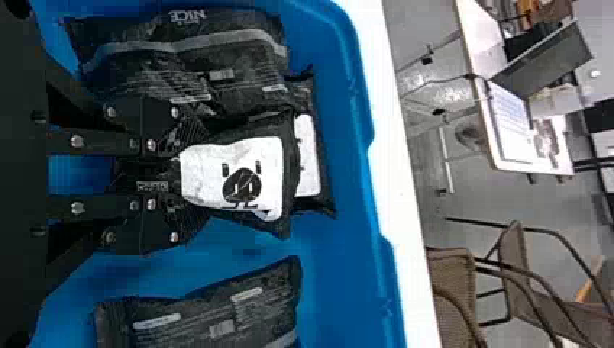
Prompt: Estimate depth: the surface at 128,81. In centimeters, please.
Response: About 19.1 cm

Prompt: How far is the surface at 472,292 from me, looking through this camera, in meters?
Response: About 1.204 m

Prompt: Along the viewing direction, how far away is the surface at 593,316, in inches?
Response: About 57.4 in

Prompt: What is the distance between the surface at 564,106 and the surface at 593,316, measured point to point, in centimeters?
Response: About 103.3 cm

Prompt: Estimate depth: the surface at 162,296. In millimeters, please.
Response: About 198 mm

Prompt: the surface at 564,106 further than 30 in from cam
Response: Yes

